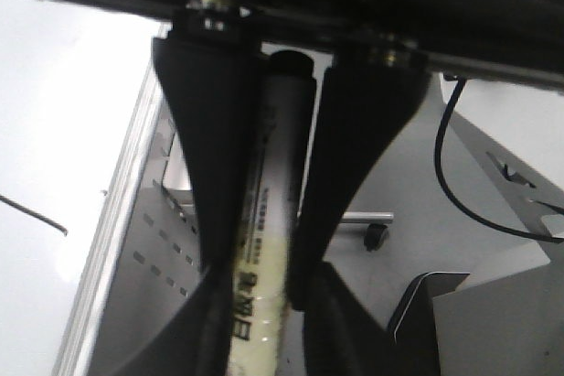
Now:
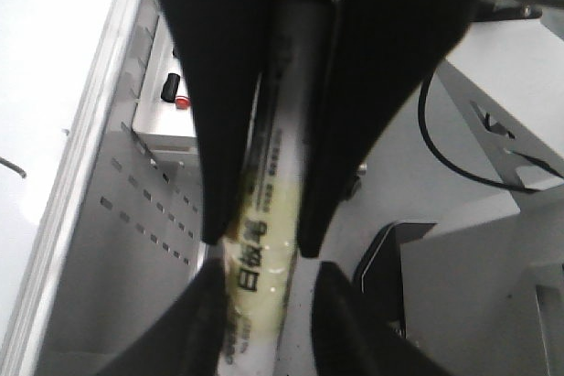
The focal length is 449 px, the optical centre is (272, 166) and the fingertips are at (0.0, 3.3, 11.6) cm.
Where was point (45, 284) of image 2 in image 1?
[84, 336]
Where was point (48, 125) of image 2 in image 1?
[87, 187]
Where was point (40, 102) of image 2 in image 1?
[82, 166]
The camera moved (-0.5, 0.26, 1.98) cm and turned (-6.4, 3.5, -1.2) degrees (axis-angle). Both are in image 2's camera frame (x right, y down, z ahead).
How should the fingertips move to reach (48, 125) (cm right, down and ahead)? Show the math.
In image 1: (87, 187)
Lens distortion: small
Without the rotation = (87, 187) rotated by (6.4, -3.5, 1.2) degrees = (54, 132)
Parallax in y = 132 − 125 = 7 px, too small to triangulate
Estimated depth ≈ 28.3 cm
Right of the camera = (x − centre x) × depth / focal length = (48 − 272) × 28.3 / 449 = -14.1 cm
Down from the camera = (y − centre y) × depth / focal length = (125 − 166) × 28.3 / 449 = -2.6 cm
From the fingertips = (right, down, depth) − fingertips = (-14.1, -2.6, 28.3) − (0.0, 3.3, 11.6) = (-14.1, -5.9, 16.7) cm
Between the fingers? no
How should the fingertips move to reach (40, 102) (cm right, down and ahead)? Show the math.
In image 1: (82, 166)
Lens distortion: small
Without the rotation = (82, 166) rotated by (6.4, -3.5, 1.2) degrees = (48, 110)
Parallax in x = 48 − 40 = 8 px, too small to triangulate
Estimated depth ≈ 28.4 cm
Right of the camera ≈ -14.5 cm
Down from the camera ≈ -4.0 cm
From the fingertips = (right, down, depth) − fingertips = (-14.5, -4.0, 28.4) − (0.0, 3.3, 11.6) = (-14.5, -7.3, 16.8) cm
Between the fingers? no
